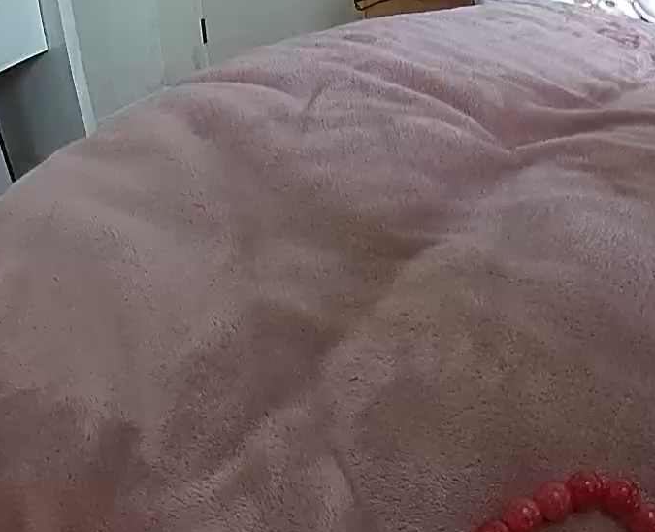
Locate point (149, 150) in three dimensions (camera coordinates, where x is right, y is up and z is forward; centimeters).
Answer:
(-8.6, 5.8, 27.9)

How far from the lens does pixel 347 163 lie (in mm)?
260

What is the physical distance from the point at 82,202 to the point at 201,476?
153mm

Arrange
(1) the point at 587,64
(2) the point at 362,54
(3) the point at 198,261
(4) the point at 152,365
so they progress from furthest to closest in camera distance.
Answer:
(1) the point at 587,64
(2) the point at 362,54
(3) the point at 198,261
(4) the point at 152,365

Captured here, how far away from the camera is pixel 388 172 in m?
0.259

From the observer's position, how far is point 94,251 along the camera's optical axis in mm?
224

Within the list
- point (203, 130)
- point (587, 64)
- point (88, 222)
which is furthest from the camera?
point (587, 64)

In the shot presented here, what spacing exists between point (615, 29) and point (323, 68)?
19.31 inches

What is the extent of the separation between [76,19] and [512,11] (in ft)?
5.986

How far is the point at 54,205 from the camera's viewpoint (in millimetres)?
252

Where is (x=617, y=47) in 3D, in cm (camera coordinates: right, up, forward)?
(28.0, 24.1, 53.4)

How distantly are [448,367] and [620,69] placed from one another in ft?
1.371

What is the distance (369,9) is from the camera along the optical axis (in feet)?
4.561

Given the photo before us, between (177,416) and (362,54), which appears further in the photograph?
(362,54)

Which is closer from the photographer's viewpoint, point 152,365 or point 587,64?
point 152,365

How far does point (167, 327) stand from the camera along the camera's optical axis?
19.2 centimetres

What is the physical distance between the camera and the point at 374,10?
1385 mm

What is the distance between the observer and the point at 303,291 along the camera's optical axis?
20.9 cm

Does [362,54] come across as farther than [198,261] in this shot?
Yes

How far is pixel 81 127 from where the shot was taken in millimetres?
1484

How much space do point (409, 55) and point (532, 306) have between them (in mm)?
234

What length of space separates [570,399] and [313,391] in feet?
0.248

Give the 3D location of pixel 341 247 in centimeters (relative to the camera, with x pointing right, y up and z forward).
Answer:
(0.5, 0.7, 22.6)
